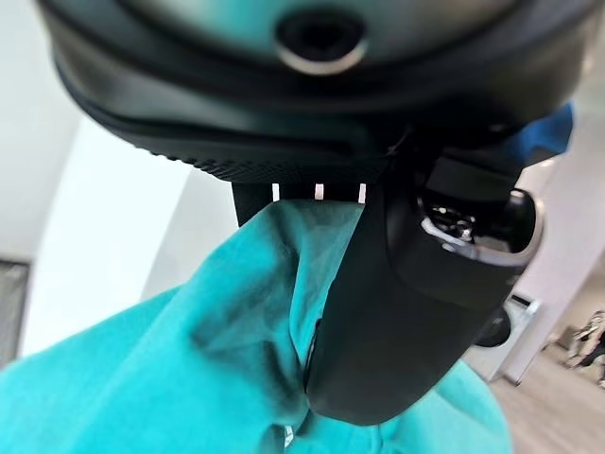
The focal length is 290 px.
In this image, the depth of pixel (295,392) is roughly 0.089 metres.
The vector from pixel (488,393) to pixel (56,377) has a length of 0.161 metres.
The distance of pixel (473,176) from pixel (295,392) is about 0.078 metres.
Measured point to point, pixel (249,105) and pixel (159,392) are 0.086 metres apart.
